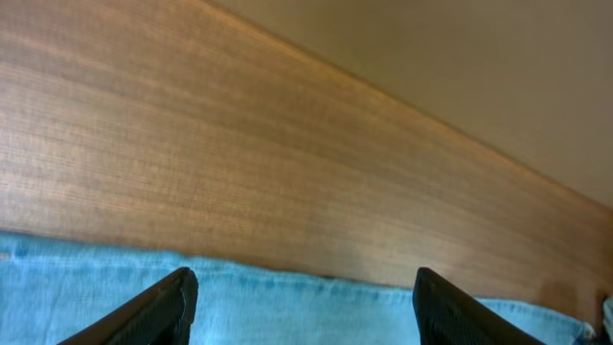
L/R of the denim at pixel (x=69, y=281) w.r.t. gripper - Left.
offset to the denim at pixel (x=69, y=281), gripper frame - Left: 160 mm, then down: 85 mm, then forward: 83 mm.
